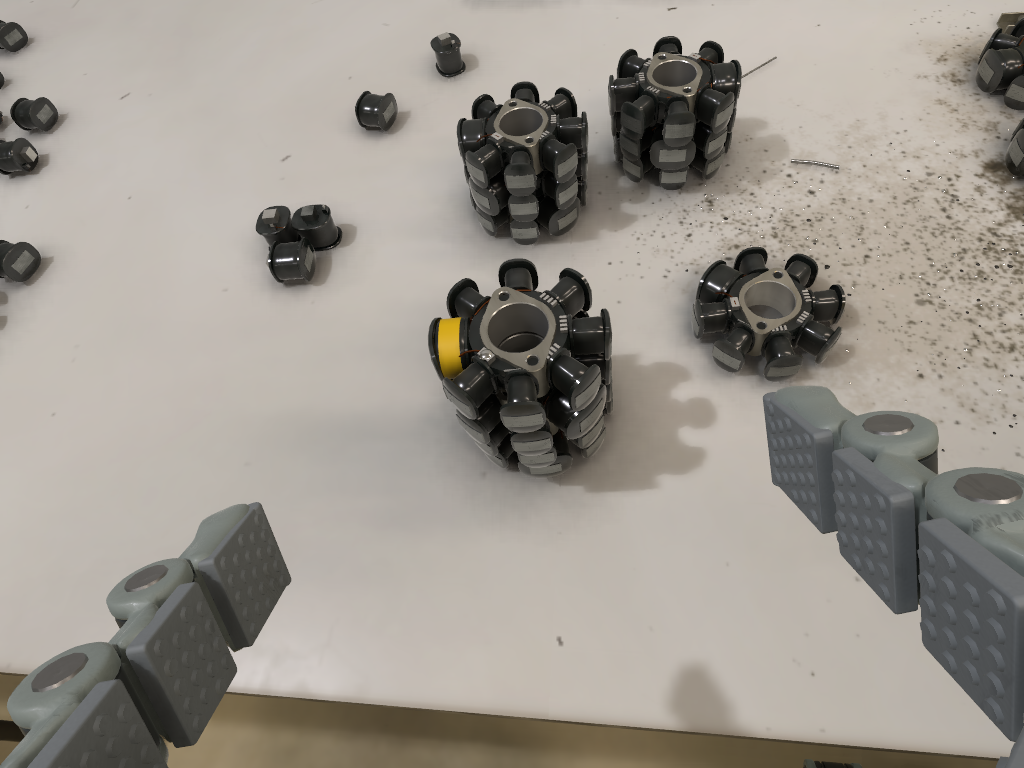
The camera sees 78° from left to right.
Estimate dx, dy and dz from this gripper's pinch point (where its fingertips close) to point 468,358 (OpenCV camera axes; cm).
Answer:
(-2.1, -3.7, 15.2)

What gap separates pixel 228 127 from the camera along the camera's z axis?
59.3 cm

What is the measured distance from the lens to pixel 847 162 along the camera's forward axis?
469 millimetres

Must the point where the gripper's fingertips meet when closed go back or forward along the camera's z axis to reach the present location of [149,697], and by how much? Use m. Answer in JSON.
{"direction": "back", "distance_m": 0.041}

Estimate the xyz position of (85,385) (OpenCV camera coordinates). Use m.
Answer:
(-0.303, 0.001, 0.450)

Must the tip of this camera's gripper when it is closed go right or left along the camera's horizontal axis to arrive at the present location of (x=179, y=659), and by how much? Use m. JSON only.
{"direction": "left", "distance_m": 0.059}

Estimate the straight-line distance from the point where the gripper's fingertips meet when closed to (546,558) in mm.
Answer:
210

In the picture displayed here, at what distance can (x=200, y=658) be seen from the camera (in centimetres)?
11.6

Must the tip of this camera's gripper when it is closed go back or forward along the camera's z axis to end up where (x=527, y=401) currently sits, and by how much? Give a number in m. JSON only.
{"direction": "forward", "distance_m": 0.129}

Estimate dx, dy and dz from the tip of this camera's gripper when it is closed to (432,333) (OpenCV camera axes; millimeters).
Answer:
(-39, -49, 156)

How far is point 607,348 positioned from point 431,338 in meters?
0.083

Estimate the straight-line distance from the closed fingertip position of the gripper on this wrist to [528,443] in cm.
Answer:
15.8

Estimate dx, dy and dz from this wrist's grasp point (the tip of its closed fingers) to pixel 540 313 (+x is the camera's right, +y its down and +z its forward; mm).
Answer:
(13, -59, 158)

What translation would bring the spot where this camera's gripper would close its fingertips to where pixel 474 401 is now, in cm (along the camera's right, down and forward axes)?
(-1.8, -1.7, 14.1)

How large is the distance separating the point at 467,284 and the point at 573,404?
0.084 metres

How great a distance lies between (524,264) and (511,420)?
0.279 ft

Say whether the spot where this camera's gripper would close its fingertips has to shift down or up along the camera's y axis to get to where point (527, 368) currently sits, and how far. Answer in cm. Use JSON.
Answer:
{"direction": "up", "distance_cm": 3.2}

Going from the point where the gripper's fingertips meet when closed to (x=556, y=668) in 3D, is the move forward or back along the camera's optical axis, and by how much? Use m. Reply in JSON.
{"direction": "forward", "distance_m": 0.167}

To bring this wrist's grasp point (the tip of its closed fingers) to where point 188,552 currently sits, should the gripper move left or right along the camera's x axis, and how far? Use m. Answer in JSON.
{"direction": "left", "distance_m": 0.068}

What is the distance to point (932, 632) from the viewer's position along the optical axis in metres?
0.091
